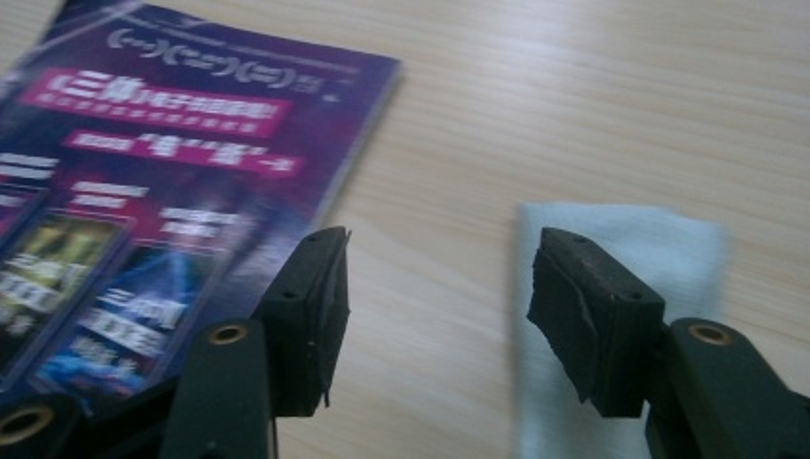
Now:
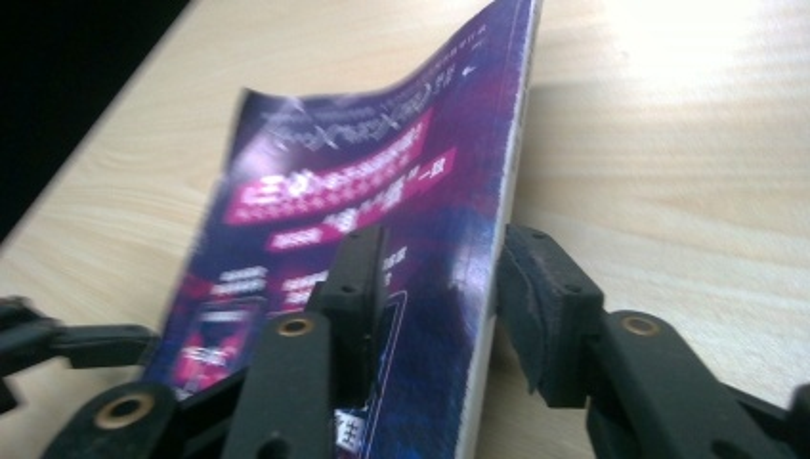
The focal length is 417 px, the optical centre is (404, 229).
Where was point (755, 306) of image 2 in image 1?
[387, 296]
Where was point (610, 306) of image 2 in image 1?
hidden
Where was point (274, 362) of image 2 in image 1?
on the gripper
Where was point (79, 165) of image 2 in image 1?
out of view
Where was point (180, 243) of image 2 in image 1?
out of view
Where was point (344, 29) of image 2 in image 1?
out of view
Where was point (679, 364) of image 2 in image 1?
on the gripper
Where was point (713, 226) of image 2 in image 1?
[384, 237]
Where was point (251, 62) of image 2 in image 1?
out of view
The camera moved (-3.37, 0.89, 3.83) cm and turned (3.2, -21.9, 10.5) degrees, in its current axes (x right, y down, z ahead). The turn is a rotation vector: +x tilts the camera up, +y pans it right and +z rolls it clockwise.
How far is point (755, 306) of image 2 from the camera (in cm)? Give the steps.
In image 1: (387, 296)
Lens distortion: small
Corrected for the turn = (387, 296) rotated by (-3.2, 21.9, -10.5) degrees = (568, 312)
Parallax in x = 568 - 755 = -187 px
Pixels from centre = 568 - 404 = 164 px
Depth = (focal length * move right - pixels from centre * move ahead) / parallax = (417 * (-3.37) - 164 * 3.83) / (-187) = (-1405.29 - 628.12) / (-187) = -2033.41 / (-187) = 10.9 cm
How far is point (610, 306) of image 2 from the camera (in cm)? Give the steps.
In image 1: hidden, so can't triangulate
Depth: about 12.2 cm
